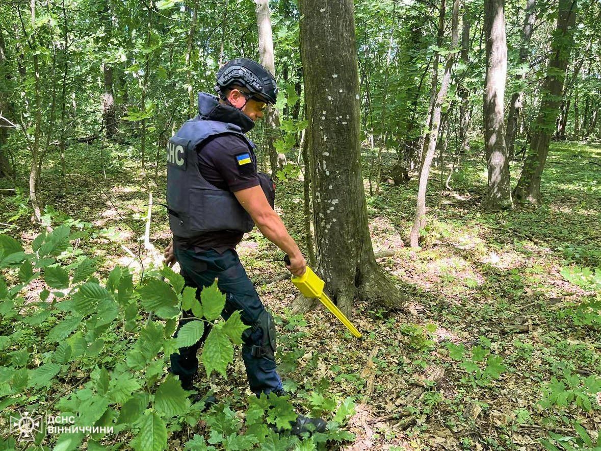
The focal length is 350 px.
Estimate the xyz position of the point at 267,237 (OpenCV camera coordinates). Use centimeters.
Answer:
(-20, 7, 206)

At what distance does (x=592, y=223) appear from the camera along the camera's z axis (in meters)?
6.99

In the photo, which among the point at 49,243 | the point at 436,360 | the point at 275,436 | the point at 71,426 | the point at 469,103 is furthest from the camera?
the point at 469,103

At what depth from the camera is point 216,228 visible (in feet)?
6.82

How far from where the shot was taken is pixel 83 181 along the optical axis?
9047 mm

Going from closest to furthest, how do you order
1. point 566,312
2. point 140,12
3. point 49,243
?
1. point 49,243
2. point 566,312
3. point 140,12

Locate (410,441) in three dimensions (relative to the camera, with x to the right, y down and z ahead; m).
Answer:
(0.75, 1.48, 2.37)

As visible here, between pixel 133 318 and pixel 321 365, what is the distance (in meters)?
2.23

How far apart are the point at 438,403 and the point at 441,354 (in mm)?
620

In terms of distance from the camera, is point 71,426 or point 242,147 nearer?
point 71,426

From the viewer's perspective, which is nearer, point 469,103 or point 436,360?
point 436,360

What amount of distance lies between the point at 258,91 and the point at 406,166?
31.5 ft

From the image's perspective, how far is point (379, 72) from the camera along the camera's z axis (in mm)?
10031

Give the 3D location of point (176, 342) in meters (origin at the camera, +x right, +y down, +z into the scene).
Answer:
(-0.39, 0.36, 1.07)

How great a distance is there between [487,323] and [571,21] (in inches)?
319

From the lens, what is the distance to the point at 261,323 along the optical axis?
2.21 m

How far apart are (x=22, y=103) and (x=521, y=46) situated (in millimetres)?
13370

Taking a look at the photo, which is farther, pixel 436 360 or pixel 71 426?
pixel 436 360

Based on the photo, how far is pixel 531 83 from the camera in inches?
421

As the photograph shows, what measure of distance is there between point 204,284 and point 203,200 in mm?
575

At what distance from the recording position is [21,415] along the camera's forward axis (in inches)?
69.1

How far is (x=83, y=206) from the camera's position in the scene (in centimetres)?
728

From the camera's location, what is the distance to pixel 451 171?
9.02m
